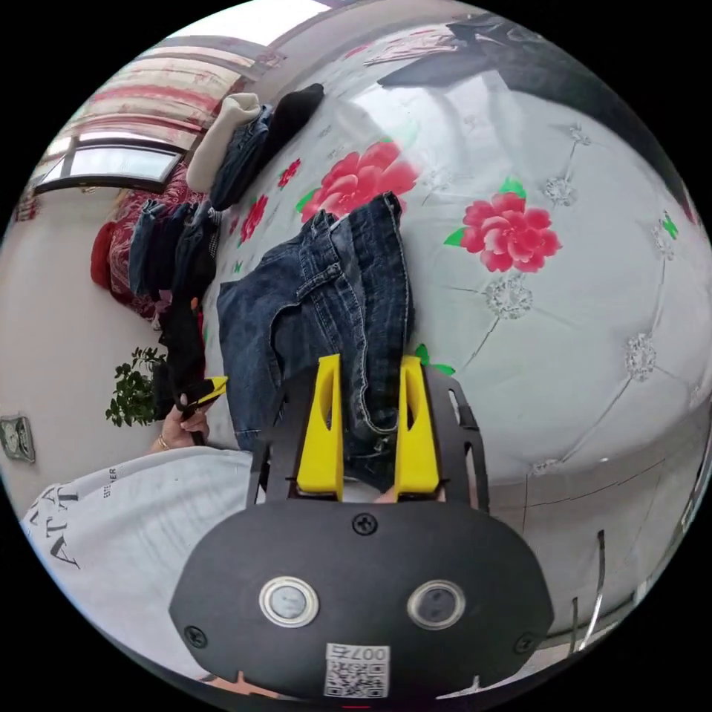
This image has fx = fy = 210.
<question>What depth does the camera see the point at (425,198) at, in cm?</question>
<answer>15.0 cm</answer>
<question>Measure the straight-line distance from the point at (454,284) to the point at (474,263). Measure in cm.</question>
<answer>2.2 cm</answer>
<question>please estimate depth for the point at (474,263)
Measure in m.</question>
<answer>0.125 m</answer>
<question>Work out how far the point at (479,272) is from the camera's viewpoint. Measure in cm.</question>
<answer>12.3 cm</answer>
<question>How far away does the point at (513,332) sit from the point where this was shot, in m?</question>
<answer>0.108 m</answer>
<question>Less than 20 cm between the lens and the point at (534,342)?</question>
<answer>yes</answer>
